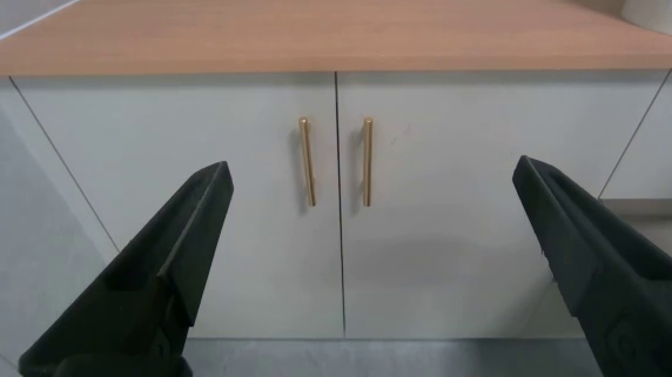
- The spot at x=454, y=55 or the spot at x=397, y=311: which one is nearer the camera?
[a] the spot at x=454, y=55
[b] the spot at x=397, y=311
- [a]
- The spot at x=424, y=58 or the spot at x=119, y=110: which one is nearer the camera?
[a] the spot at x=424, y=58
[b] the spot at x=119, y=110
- [a]
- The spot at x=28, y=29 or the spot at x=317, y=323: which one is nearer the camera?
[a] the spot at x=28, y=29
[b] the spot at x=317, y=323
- [a]
